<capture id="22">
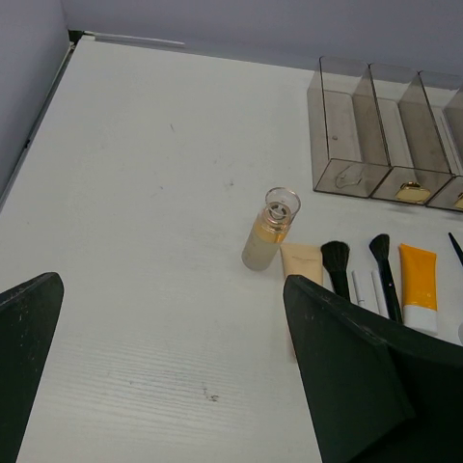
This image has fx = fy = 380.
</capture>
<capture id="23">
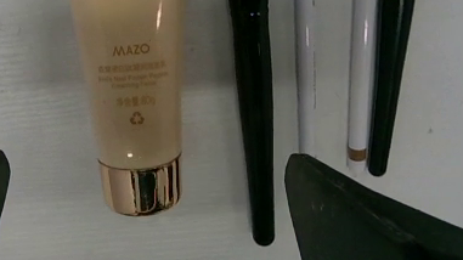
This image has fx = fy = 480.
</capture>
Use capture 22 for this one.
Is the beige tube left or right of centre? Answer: Right
